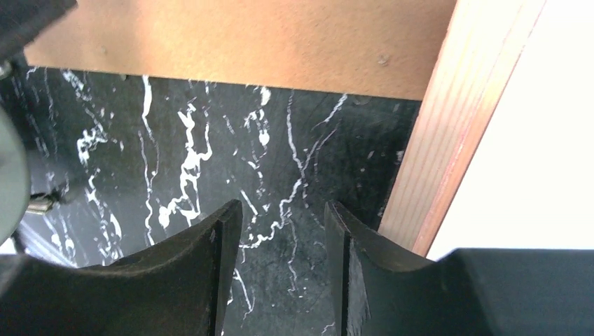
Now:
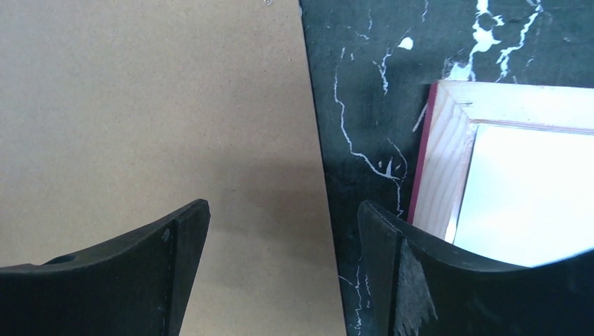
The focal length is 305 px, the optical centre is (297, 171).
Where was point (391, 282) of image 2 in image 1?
on the gripper
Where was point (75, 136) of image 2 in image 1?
out of view
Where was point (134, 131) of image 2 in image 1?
out of view
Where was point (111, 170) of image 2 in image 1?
out of view
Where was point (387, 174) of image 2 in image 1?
moved
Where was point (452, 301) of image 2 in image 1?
on the gripper
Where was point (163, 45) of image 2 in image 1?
out of view
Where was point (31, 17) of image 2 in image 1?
out of view
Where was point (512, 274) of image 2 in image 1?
on the gripper
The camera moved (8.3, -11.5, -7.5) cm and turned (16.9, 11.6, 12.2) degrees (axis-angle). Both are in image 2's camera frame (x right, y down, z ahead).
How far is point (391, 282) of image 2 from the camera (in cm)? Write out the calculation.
Same point in image 1: it moves with the camera, so can't triangulate
Depth ≈ 10.1 cm
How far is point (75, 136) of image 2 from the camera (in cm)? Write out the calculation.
Same point in image 1: out of view, so can't triangulate
Depth ≈ 19.3 cm
